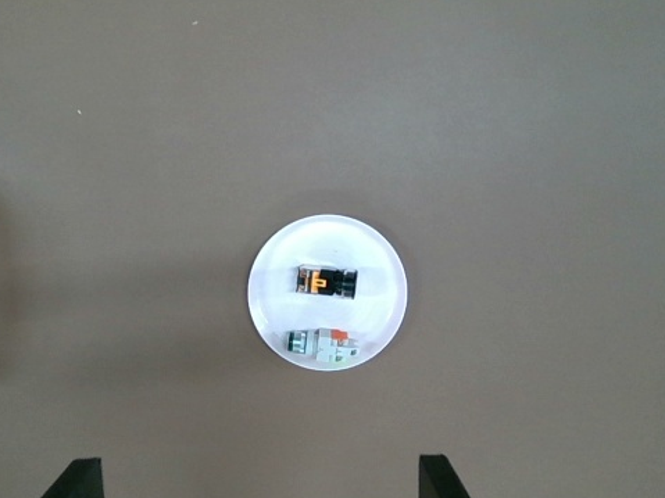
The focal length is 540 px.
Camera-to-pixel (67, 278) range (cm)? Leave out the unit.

62.9

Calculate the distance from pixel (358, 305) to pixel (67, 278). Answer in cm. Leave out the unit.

35.4

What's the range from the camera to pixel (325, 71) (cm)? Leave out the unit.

61.2

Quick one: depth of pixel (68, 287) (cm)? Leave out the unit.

63.0

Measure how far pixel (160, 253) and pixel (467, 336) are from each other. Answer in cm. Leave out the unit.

38.1

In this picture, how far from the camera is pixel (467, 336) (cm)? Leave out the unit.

65.3

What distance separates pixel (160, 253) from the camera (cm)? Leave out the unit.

62.9

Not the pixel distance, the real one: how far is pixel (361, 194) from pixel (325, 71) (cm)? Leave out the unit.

14.4

